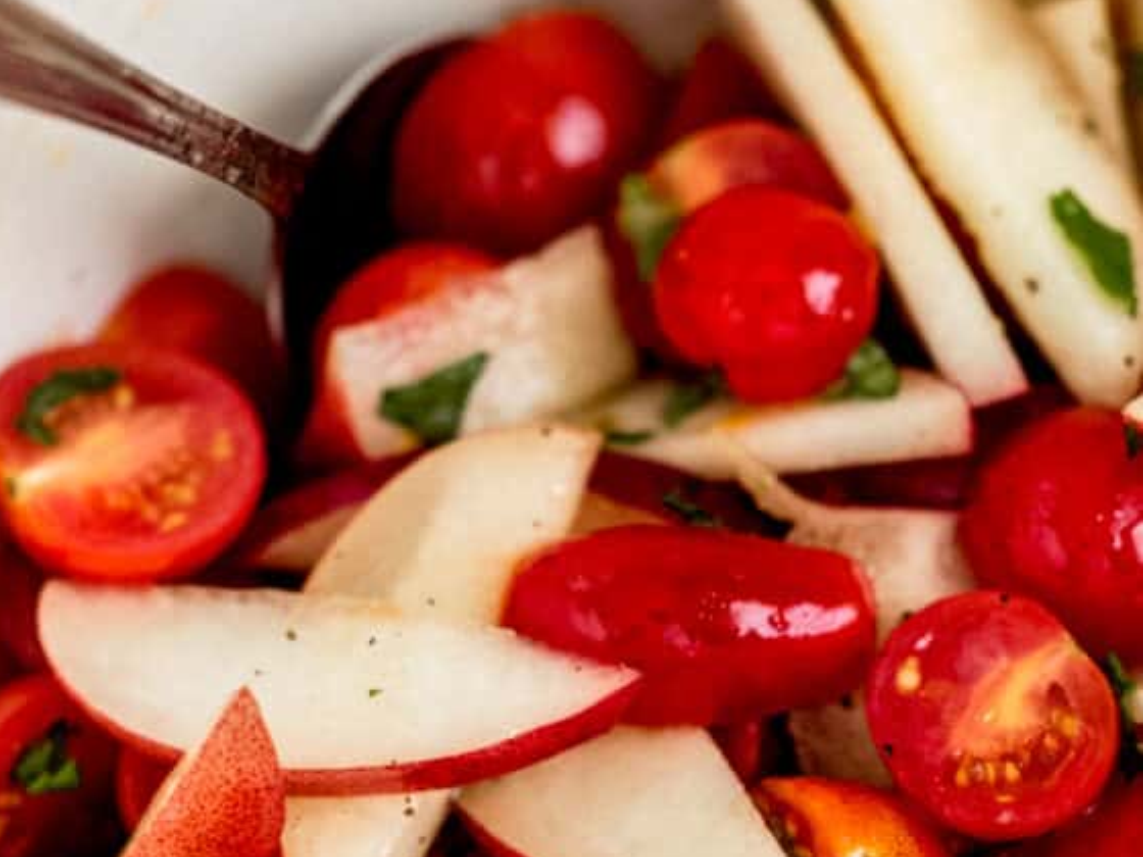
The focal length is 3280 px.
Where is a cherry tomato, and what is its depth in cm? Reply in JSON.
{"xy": [701, 617], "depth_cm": 26.9}
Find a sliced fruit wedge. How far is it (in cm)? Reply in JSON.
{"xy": [835, 109], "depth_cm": 29.5}
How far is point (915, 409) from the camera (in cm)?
29.0
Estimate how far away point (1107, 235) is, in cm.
29.1
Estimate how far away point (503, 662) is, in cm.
27.0
